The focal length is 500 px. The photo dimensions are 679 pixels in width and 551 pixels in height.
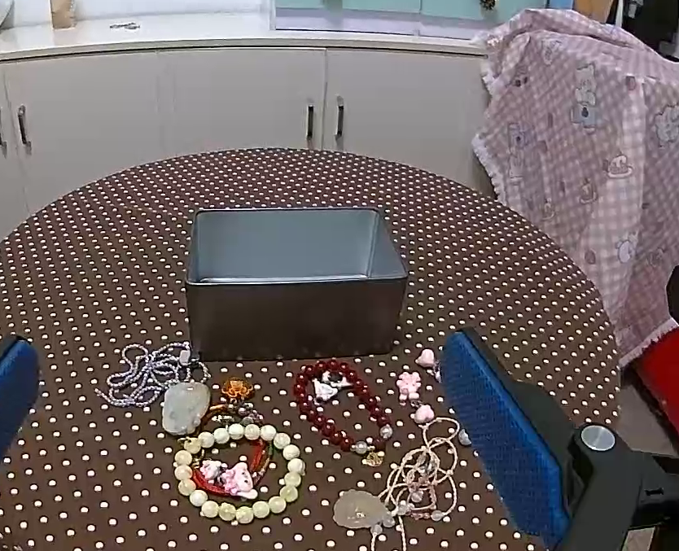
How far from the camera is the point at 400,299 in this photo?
1.081 feet

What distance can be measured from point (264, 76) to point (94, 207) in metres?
0.671

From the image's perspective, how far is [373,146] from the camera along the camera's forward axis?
1181 mm

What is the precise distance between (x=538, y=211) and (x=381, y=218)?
2.792 feet

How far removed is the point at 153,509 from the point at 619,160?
2.890 feet

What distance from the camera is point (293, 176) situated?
57.4 centimetres

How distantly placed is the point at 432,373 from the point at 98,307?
10.00 inches

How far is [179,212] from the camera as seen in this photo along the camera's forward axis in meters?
0.489

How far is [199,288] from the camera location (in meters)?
0.296

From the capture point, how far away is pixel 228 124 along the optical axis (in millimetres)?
1078

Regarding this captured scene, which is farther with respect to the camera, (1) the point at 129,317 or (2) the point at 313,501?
(1) the point at 129,317

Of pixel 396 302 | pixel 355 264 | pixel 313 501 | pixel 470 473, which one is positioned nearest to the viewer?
pixel 313 501

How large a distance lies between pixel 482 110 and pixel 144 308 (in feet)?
3.456

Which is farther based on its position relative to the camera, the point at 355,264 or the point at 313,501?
the point at 355,264

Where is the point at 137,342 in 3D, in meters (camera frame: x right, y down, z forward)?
(-0.141, 0.051, 0.337)

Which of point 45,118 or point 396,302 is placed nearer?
point 396,302

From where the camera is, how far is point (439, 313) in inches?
15.68

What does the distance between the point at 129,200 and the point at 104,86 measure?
647mm

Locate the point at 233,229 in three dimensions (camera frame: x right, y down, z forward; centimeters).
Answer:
(-8.1, -3.5, 37.7)

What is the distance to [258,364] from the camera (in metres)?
0.337

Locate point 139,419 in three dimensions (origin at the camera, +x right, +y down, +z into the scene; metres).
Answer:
(-0.118, 0.092, 0.284)

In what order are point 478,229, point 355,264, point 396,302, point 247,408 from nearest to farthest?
point 247,408, point 396,302, point 355,264, point 478,229

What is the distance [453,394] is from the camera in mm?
117
